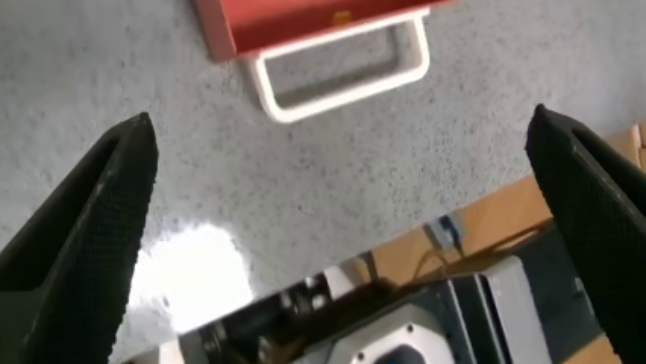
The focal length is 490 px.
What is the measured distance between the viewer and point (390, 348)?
496mm

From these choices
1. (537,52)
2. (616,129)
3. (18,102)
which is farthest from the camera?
(616,129)

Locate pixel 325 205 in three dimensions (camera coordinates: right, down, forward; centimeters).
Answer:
(0.1, 1.9, 41.3)

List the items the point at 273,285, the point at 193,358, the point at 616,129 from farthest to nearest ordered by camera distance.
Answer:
the point at 193,358 → the point at 616,129 → the point at 273,285

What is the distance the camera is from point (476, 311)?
1.785ft

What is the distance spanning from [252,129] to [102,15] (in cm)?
13.3

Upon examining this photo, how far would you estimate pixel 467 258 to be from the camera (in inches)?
22.68

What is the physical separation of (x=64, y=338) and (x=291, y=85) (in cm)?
33.3

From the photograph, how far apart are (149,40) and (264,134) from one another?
11.0 cm

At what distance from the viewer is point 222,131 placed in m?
0.368

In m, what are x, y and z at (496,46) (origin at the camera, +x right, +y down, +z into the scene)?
(0.172, -0.135, 0.483)

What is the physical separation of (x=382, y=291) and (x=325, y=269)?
183mm

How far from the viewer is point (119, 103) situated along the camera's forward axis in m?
0.333

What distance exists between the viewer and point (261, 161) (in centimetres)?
38.5

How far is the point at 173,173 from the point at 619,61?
0.518m

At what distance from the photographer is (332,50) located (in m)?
0.403

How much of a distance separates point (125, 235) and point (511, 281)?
0.519 metres

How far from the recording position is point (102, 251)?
8.6cm

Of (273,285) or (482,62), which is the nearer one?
(273,285)

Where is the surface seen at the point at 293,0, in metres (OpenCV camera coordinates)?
(-0.024, -0.145, 0.383)

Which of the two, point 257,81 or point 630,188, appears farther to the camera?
point 257,81

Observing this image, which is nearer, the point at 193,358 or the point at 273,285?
the point at 273,285

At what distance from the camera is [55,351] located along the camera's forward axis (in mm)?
71
